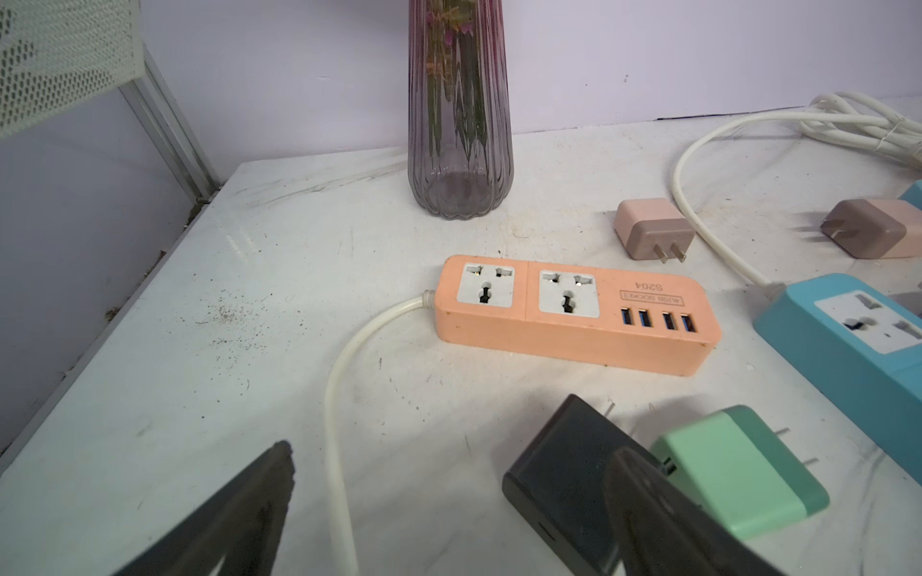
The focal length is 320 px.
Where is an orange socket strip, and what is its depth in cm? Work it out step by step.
Position in the image: (638, 320)
Edges: (436, 292), (720, 331)
Span in pixels = sqrt((720 - 436)^2 + (331 - 292)^2) = 287 px
Physical span ≈ 15.8 cm
Distance from the camera = focal length * physical span / span in pixels = 320 * 15.8 / 287 = 17.6 cm
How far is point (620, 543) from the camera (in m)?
0.093
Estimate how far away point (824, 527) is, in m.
0.139
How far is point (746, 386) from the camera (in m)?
0.183
